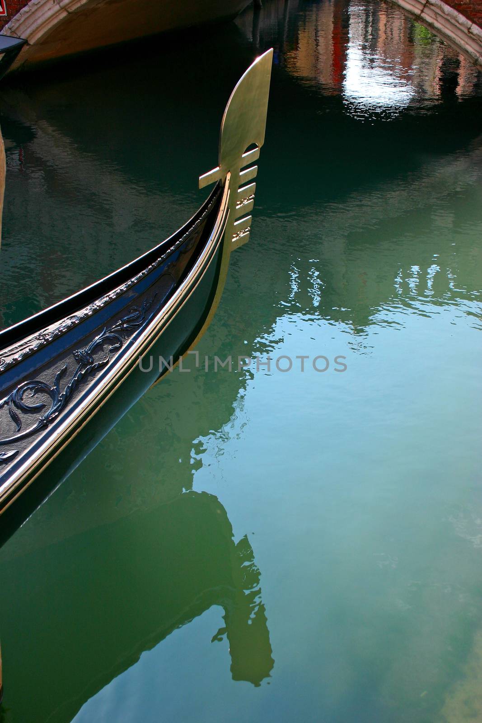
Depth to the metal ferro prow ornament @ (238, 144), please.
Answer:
~3.88 m
